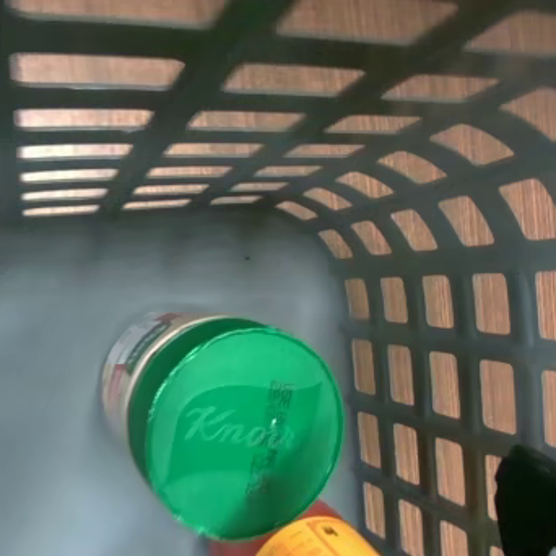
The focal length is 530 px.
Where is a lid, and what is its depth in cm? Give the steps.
Position in the image: (244, 430)
Endpoints: (170, 507), (319, 358)
Apparent span = sqrt((319 - 170)^2 + (507 - 358)^2) = 211 px
Actual span ≈ 6.2 cm
Depth = focal length * actual span / apparent span = 530 * 6.2 / 211 = 15.6 cm
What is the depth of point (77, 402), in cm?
22.8
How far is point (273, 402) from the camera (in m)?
0.159
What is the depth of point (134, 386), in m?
0.165
